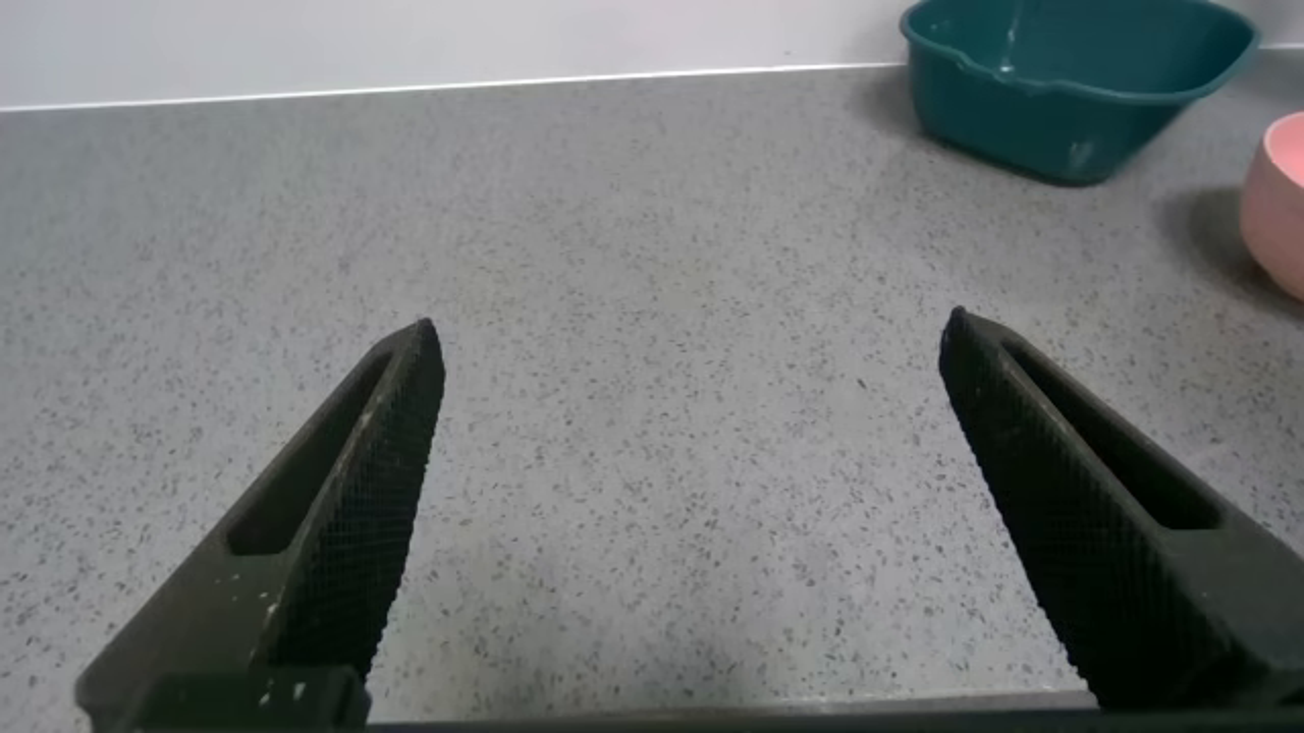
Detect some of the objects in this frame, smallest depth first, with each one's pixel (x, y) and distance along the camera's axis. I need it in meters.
- pink cup: [1272, 198], 0.354 m
- teal plastic container: [1068, 92], 0.408 m

